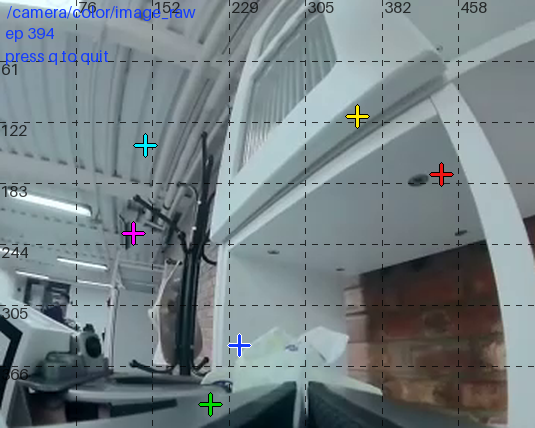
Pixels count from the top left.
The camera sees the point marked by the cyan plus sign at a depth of 95.6 in.
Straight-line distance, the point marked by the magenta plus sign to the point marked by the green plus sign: 157.1 in.
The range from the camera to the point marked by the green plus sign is 2.6 in.
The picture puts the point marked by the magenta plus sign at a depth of 136.1 in.
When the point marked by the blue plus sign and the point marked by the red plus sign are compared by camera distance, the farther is the point marked by the blue plus sign.
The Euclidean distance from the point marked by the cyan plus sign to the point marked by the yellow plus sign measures 108.5 in.
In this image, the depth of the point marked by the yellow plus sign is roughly 5.4 in.
